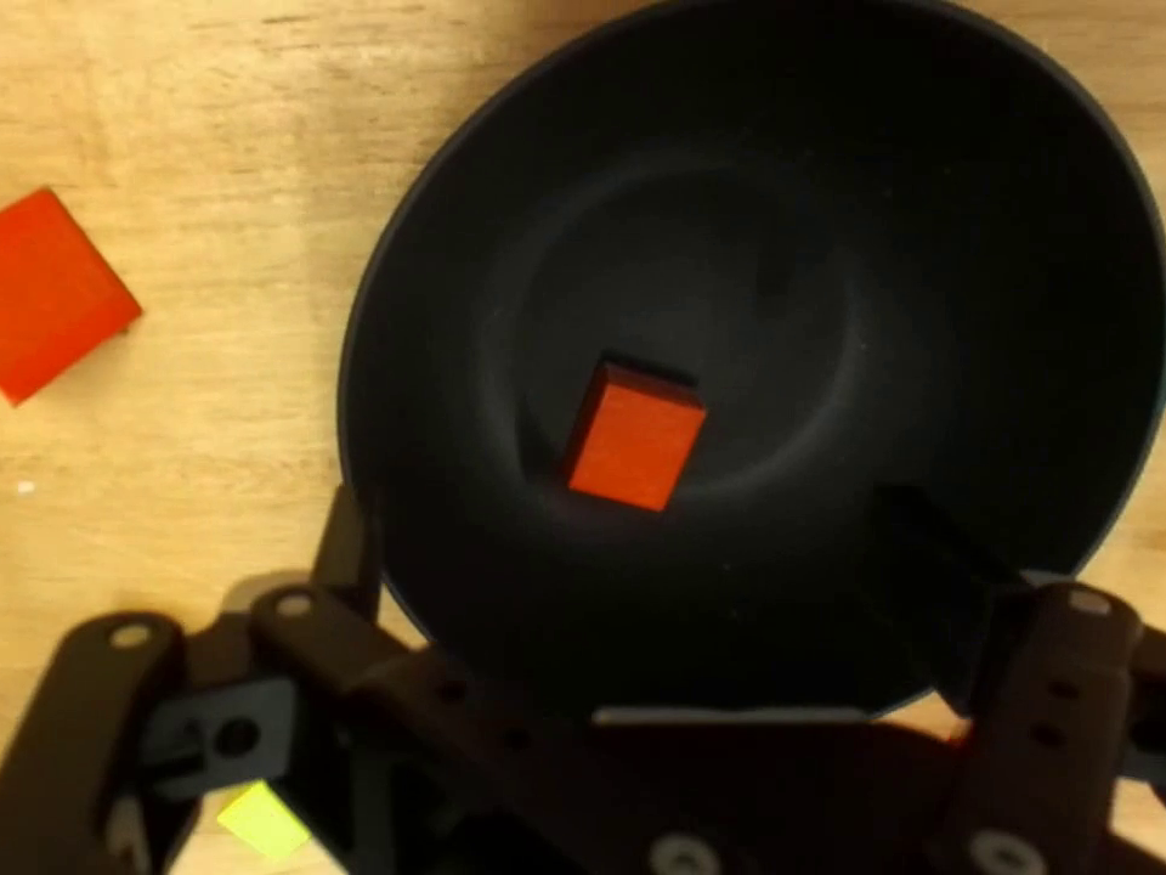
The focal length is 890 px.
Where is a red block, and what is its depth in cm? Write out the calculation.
Location: (639, 439)
Endpoints: (612, 500), (656, 374)
Size in pixels = √((656 − 612)² + (500 − 374)²) = 133 px
Physical size ≈ 3.6 cm
Distance = focal length × physical size / size in pixels = 890 × 3.6 / 133 = 24.1 cm
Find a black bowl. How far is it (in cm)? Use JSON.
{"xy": [1012, 291], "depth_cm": 21.1}
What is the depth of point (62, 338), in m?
0.23
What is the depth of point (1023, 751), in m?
0.08
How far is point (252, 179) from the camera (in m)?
0.23
